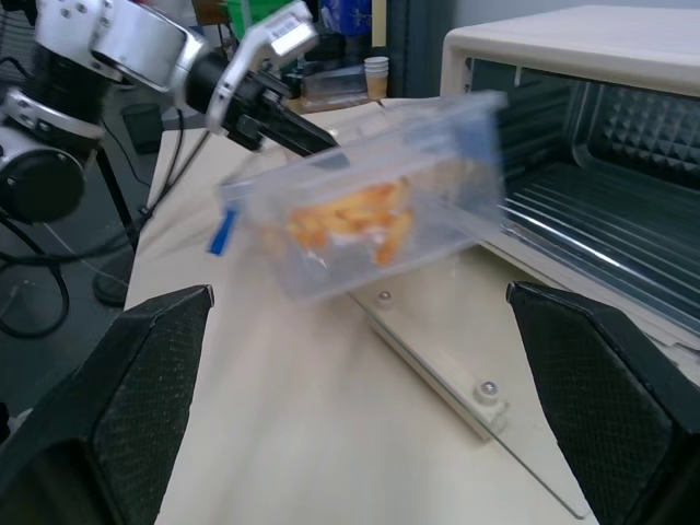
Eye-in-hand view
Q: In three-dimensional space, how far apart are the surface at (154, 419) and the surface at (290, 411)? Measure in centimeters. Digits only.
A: 22.2
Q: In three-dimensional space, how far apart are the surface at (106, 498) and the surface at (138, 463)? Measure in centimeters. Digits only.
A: 0.7
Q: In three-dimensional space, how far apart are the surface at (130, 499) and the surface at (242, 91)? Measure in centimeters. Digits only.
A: 31.1
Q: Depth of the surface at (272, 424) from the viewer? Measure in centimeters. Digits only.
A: 27.4
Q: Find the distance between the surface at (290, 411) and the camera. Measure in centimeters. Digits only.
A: 28.1
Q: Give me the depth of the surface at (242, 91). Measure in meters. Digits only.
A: 0.325
